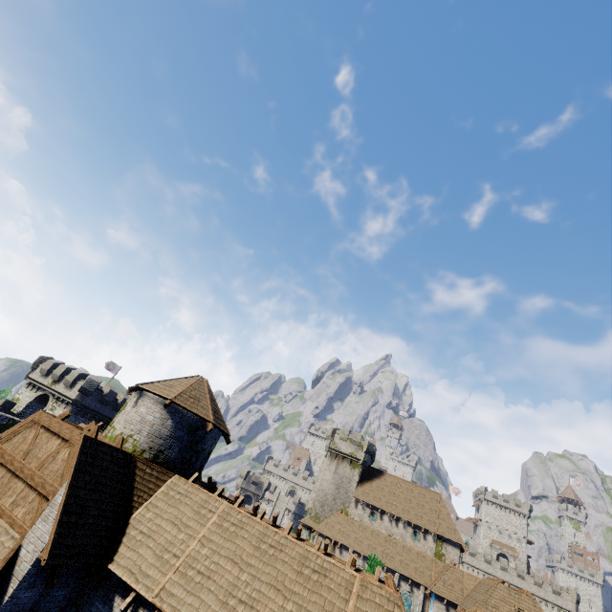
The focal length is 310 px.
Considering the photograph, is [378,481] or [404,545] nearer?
[404,545]

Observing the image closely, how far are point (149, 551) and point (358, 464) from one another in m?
43.9

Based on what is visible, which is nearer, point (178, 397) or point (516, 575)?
point (178, 397)

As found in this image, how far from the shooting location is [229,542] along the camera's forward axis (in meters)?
11.8

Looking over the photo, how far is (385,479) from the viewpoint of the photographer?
162ft

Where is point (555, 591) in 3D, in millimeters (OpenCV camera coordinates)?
(49556, 56785, 60875)

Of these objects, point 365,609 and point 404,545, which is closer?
point 365,609

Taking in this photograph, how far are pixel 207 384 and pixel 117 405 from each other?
27.5 m

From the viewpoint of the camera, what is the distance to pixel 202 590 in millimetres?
10414

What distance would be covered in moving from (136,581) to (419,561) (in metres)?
42.1

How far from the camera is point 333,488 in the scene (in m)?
48.2

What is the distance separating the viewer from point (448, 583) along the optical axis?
34938 millimetres

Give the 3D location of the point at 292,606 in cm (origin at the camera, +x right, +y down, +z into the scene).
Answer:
(-46, 990, 1008)

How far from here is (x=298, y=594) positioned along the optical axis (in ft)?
34.1

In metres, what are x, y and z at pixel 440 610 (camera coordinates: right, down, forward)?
(14.74, 33.41, 33.56)

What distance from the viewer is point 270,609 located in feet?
32.8

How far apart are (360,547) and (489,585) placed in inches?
609

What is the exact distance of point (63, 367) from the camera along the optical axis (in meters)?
37.5

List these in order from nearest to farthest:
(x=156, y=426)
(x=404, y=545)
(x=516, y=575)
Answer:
1. (x=156, y=426)
2. (x=404, y=545)
3. (x=516, y=575)

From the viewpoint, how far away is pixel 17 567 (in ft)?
30.4

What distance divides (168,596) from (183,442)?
20.1 ft

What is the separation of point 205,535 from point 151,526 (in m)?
2.25

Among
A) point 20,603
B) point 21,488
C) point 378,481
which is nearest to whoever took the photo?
point 20,603
